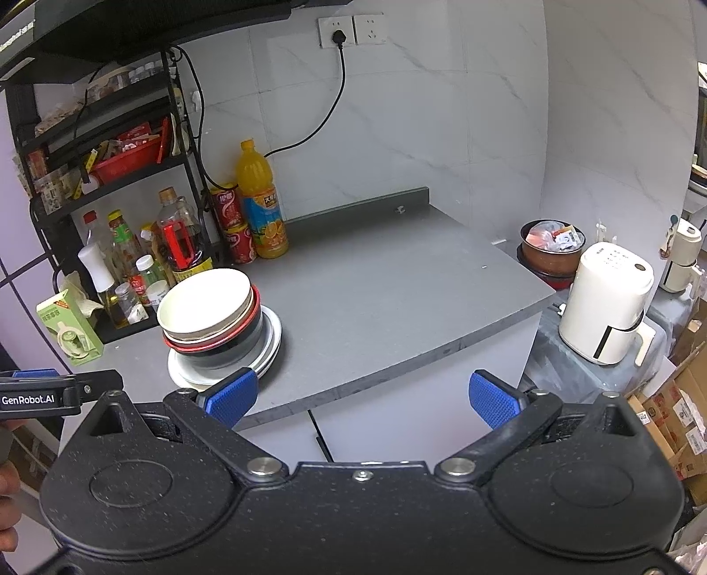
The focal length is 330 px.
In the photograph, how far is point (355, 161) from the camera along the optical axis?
80.5 cm

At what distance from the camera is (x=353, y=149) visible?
0.79 m

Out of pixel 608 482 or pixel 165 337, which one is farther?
pixel 165 337

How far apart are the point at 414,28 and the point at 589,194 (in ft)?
2.54

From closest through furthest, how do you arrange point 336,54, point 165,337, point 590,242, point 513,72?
point 165,337 < point 336,54 < point 513,72 < point 590,242

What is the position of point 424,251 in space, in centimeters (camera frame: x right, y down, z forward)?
(13.8, -9.0, 71.6)

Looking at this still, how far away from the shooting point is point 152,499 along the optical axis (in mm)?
40

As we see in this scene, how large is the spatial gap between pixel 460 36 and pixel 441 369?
87.4 cm

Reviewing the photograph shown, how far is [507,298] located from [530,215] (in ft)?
2.55

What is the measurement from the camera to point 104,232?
0.58 meters

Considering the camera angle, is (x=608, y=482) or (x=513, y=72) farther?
(x=513, y=72)

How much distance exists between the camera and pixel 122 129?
0.52 metres

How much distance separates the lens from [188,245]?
22.75 inches

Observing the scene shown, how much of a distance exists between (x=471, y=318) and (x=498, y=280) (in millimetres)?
131

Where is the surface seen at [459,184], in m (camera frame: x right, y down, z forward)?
(0.304, -0.337, 0.956)

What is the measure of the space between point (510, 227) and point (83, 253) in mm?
1311

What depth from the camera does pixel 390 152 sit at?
82.4cm

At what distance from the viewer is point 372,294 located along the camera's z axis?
61.4 cm

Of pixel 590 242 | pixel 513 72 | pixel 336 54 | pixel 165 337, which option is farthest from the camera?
pixel 590 242

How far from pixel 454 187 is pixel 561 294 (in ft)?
1.58

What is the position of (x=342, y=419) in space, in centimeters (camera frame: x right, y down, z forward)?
(-3.2, 21.0, 51.4)

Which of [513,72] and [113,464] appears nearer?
[113,464]

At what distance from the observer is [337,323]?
0.56m
